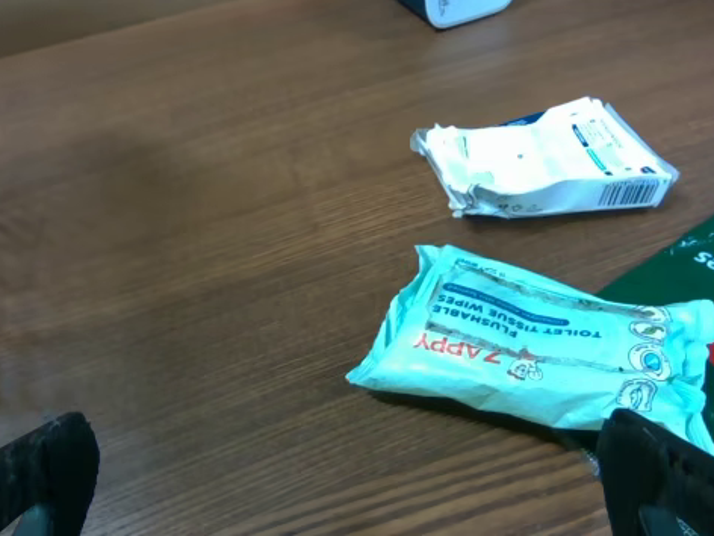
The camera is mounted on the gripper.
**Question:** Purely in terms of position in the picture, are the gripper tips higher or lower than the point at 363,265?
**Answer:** lower

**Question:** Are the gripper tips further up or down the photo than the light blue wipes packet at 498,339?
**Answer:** down

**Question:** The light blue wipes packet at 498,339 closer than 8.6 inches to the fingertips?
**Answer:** yes

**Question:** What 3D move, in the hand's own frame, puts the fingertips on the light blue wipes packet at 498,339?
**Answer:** 2.2 inches to the right; 1.3 inches down; 3.2 inches forward

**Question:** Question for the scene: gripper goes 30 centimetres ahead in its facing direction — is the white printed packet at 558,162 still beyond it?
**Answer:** no

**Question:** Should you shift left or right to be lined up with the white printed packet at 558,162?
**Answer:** right

